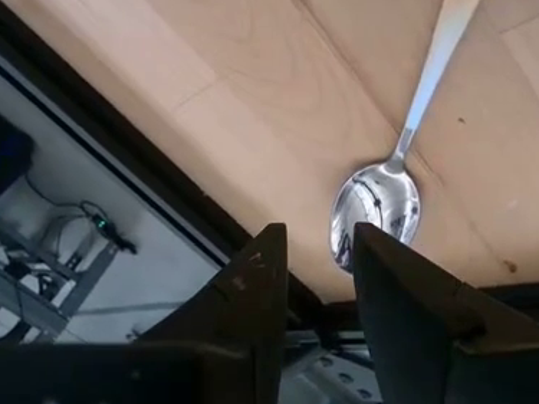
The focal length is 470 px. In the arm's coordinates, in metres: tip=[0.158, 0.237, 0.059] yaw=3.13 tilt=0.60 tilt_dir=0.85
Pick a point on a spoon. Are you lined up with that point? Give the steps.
Spoon: at (385, 204)
Where the gripper would land, going straight down: (394, 104)
Offset right in the picture ≈ 0.005 m
Offset up in the picture ≈ -0.039 m
Picture right, in the arm's axes = (cos(yaw), sin(yaw)) = (cos(3.13), sin(3.13)) = (-1.000, 0.012)
Picture up, in the arm's axes = (-sin(yaw), cos(yaw)) = (-0.012, -1.000)
Move = offset right × picture right + offset up × picture up = 0.005 × (-1.000, 0.012) + (-0.039) × (-0.012, -1.000) = (-0.005, 0.039) m
New position = tip + move = (0.158, 0.237) + (-0.005, 0.039) = (0.153, 0.276) m
Distance to move = √((-0.005)² + 0.039²) = 0.039 m
Lined up (within 0.02 m)? 0.039 ≥ 0.02, so no
